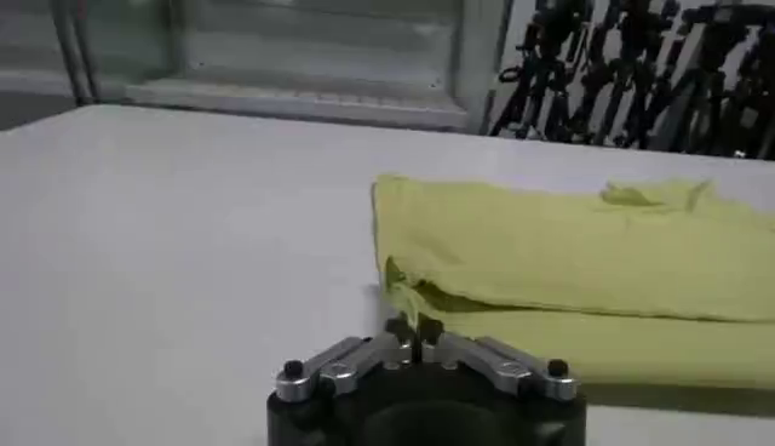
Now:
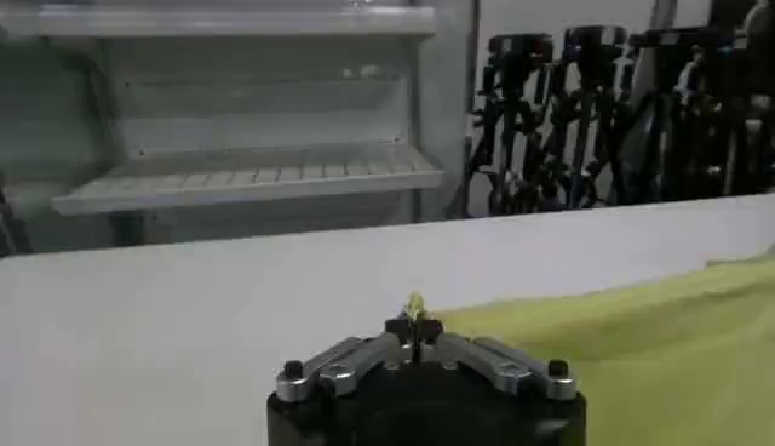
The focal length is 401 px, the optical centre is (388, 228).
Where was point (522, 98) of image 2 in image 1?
[558, 57]
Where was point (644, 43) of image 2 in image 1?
[698, 18]
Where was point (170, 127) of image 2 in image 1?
[229, 44]
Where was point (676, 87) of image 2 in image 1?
[721, 68]
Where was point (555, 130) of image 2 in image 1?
[586, 95]
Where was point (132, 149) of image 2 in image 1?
[194, 60]
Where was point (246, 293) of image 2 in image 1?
[280, 148]
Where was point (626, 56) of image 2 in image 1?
[677, 31]
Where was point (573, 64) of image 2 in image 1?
[616, 32]
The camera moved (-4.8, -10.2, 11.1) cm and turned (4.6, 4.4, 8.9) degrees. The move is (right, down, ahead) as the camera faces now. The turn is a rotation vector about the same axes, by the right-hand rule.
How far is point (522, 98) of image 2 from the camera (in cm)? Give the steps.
Same point in image 1: (558, 57)
Lens distortion: small
Corrected for the turn = (558, 57) rotated by (-4.6, -4.4, -8.9) degrees = (494, 77)
Parallax in x = 494 - 522 = -28 px
Pixels from centre = 494 - 388 = 106 px
Depth = (focal length * move right - pixels from centre * move ahead) / parallax = (401 * (-4.8) - 106 * 11.1) / (-28) = (-1924.8 - 1176.6) / (-28) = -3101.4 / (-28) = 110.8 cm
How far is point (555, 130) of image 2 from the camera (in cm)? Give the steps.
Same point in image 1: (586, 95)
Lens distortion: small
Corrected for the turn = (586, 95) rotated by (-4.6, -4.4, -8.9) degrees = (526, 109)
Parallax in x = 526 - 555 = -29 px
Pixels from centre = 526 - 388 = 138 px
Depth = (focal length * move right - pixels from centre * move ahead) / parallax = (401 * (-4.8) - 138 * 11.1) / (-29) = (-1924.8 - 1531.8) / (-29) = -3456.6 / (-29) = 119.2 cm
